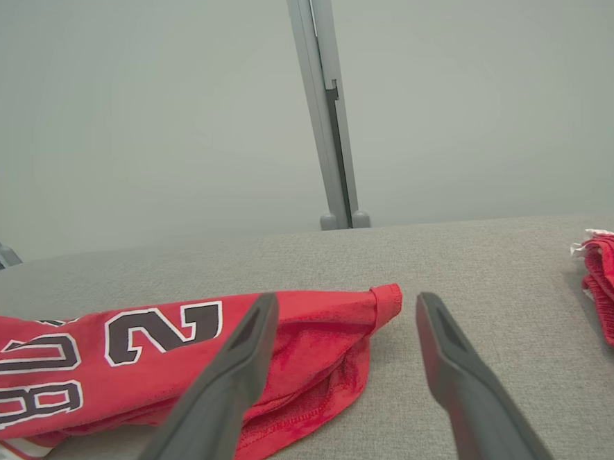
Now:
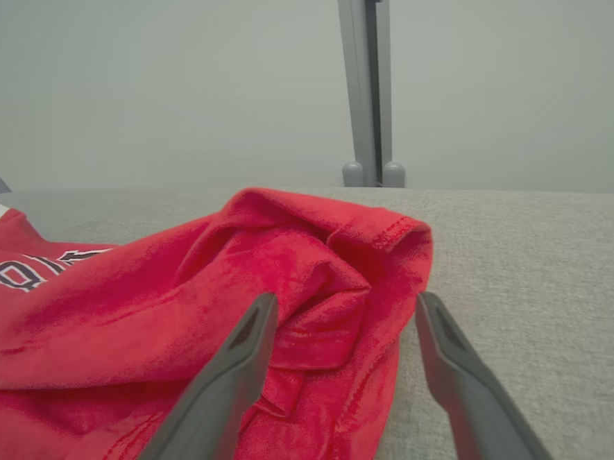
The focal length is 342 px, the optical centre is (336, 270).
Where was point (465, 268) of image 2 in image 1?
[404, 268]
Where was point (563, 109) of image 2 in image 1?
[479, 162]
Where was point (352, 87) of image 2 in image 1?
[323, 157]
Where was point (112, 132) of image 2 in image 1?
[123, 203]
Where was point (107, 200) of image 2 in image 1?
[150, 252]
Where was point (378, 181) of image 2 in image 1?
[349, 225]
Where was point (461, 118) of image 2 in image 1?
[407, 174]
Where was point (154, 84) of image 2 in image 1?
[163, 163]
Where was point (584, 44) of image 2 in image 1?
[485, 118]
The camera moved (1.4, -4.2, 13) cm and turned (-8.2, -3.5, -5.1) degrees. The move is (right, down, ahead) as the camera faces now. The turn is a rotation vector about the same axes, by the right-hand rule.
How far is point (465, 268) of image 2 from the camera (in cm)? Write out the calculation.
In image 1: (404, 268)
Lens distortion: small
Without the rotation = (404, 268) rotated by (8.2, 3.5, 5.1) degrees = (429, 226)
Disparity in y = 226 - 268 = -42 px
Pixels from centre = 226 - 270 = -44 px
Depth = (focal length · move down - pixels from centre · move ahead) / disparity = (342 · (-4.2) - (-44) · 13) / (-42) = (-1436.4 - (-572)) / (-42) = -864.4 / (-42) = 20.6 cm
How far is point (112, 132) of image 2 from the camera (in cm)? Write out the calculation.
In image 1: (123, 203)
Lens distortion: small
Without the rotation = (123, 203) rotated by (8.2, 3.5, 5.1) degrees = (152, 136)
Disparity in x = 152 - 112 = 40 px
Pixels from centre = 152 - 336 = -184 px
Depth = (focal length · move right - pixels from centre · move ahead) / disparity = (342 · 1.4 - (-184) · 13) / 40 = (478.8 - (-2392)) / 40 = 2870.8 / 40 = 71.8 cm
